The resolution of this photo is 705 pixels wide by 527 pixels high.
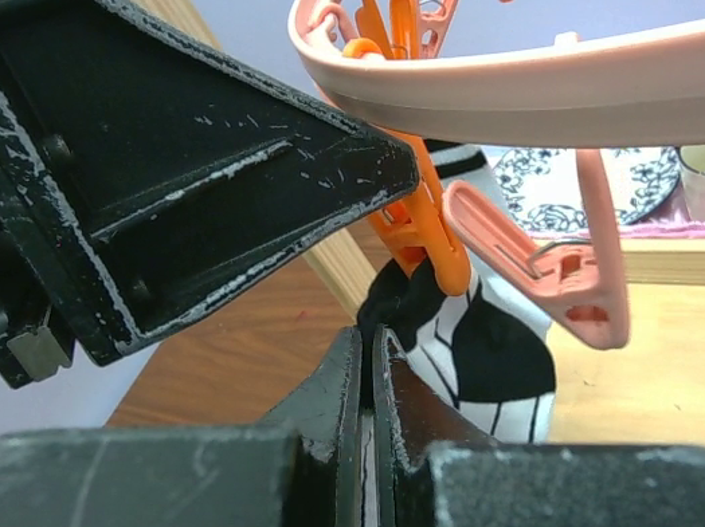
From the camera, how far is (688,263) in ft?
1.52

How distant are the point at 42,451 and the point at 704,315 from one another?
0.54m

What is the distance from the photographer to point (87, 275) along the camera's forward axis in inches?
3.78

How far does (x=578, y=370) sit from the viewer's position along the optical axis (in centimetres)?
47.0

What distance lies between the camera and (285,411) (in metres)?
0.09

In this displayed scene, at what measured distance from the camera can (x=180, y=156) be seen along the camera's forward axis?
0.11 m

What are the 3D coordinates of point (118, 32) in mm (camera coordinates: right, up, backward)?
(-43, 42, -98)

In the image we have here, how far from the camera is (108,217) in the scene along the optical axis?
0.10 metres

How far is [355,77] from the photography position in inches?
4.36

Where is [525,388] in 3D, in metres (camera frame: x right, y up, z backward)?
(0.058, -0.042, -0.174)

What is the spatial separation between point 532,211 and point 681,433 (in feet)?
0.98

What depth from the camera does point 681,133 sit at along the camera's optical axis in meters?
0.07

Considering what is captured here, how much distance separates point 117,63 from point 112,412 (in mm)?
748

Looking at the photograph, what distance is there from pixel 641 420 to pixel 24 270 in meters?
0.45

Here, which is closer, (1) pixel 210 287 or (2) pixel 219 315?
(1) pixel 210 287

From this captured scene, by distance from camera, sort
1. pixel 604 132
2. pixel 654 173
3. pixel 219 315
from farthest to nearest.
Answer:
pixel 219 315, pixel 654 173, pixel 604 132

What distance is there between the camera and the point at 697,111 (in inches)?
2.58

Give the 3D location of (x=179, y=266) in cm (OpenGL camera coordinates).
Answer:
(-3.6, -0.1, -11.2)

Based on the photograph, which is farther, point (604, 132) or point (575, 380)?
point (575, 380)

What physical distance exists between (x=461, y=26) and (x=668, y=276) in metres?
0.40

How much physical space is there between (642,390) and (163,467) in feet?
1.59

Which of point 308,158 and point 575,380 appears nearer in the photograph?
point 308,158

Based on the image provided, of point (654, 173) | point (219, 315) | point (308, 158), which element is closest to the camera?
point (308, 158)
